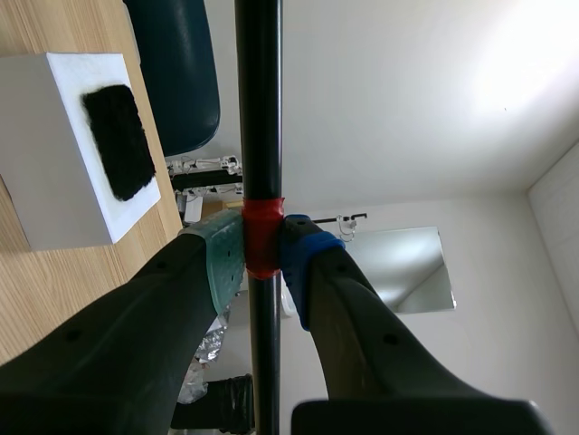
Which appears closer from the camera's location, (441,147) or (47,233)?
(47,233)

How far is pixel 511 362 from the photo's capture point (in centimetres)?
229.8

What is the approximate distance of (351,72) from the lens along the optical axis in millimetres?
1517

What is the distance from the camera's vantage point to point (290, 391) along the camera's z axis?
233.9 cm

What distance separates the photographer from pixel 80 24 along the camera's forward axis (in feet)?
1.34

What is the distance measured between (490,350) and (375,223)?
1.15m

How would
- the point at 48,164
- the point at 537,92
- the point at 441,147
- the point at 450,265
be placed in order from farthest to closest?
1. the point at 450,265
2. the point at 441,147
3. the point at 537,92
4. the point at 48,164

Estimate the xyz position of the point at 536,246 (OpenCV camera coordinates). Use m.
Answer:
(1.755, 0.222, 2.549)

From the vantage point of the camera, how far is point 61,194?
0.29 m

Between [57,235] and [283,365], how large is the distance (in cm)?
233.5

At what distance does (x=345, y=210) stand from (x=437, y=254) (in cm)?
76.1

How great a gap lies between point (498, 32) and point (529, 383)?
2117 millimetres

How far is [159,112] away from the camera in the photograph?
67.4 cm

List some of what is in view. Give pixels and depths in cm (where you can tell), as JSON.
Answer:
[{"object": "rod", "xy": [259, 109]}, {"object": "fur", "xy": [118, 140], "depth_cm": 30.0}]

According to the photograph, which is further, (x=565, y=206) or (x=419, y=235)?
(x=419, y=235)

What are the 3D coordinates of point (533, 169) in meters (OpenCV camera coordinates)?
(1.605, -0.307, 2.359)

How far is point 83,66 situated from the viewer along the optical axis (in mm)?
284

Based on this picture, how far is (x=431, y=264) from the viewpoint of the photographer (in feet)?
8.62
